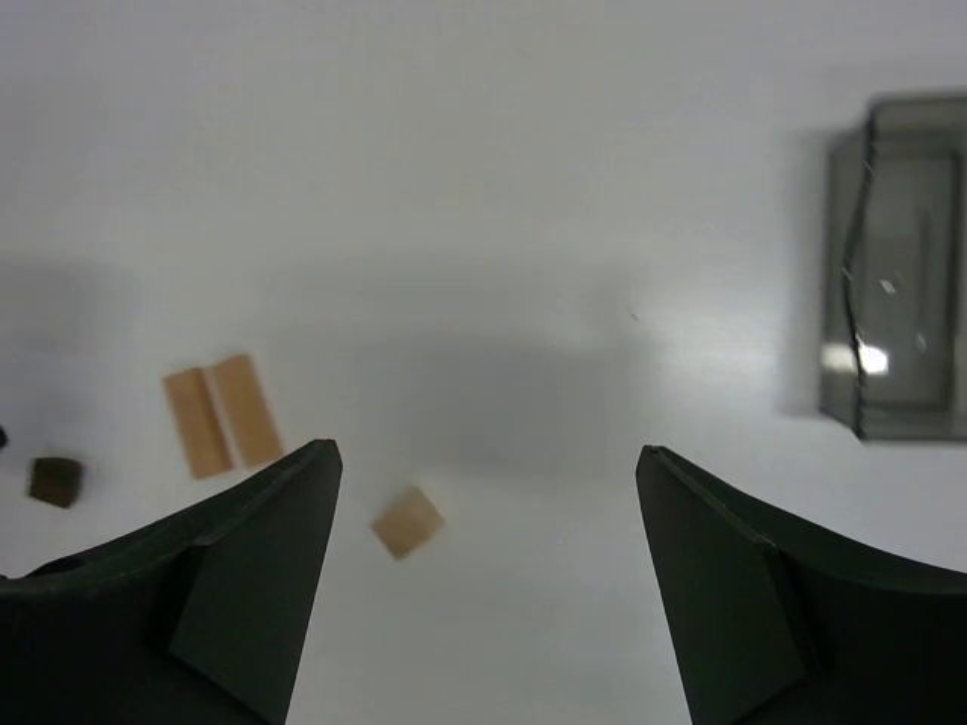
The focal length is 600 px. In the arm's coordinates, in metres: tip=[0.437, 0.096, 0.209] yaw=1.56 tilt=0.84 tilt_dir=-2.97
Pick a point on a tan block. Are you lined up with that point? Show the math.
Tan block: pixel (408, 524)
Where the gripper would land if it went straight down: (559, 392)
Error right in the image ≈ -0.092 m
Error up in the image ≈ -0.081 m
Image right, in the arm's axes = (cos(yaw), sin(yaw)) = (cos(1.56), sin(1.56)) = (0.011, 1.000)
Image up, in the arm's axes = (-sin(yaw), cos(yaw)) = (-1.000, 0.011)
Move = error right × image right + error up × image up = -0.092 × (0.011, 1.000) + (-0.081) × (-1.000, 0.011) = (0.080, -0.093) m
Goal = tip + move = (0.437, 0.096) + (0.080, -0.093) = (0.517, 0.003) m
Distance to move = √(0.080² + (-0.093)²) = 0.123 m
Lined up (within 0.02 m)? 0.123 ≥ 0.02, so no
